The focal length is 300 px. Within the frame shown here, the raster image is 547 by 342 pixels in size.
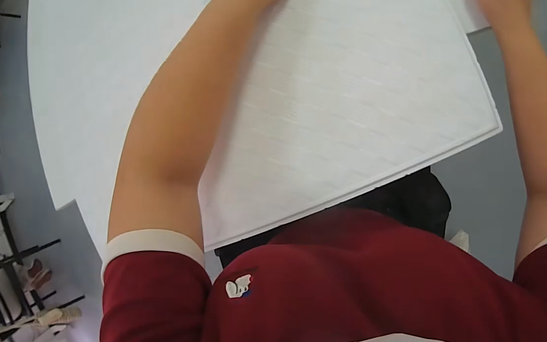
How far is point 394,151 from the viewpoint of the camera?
0.28m

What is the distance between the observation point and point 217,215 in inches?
13.51

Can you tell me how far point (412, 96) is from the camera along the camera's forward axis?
26.6 centimetres

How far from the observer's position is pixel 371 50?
0.27 metres

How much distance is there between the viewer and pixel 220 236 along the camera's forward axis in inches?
13.73

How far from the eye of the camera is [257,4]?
0.25 m

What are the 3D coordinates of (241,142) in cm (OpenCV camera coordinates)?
(-3.4, -2.9, 31.9)

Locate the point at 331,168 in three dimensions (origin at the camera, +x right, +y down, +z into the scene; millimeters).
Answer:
(58, -2, 299)

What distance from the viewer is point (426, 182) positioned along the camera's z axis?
1.559 ft

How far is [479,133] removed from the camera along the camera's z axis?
0.815 ft

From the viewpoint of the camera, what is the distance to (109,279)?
0.656 feet

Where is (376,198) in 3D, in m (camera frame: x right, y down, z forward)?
(0.157, 0.043, 0.444)
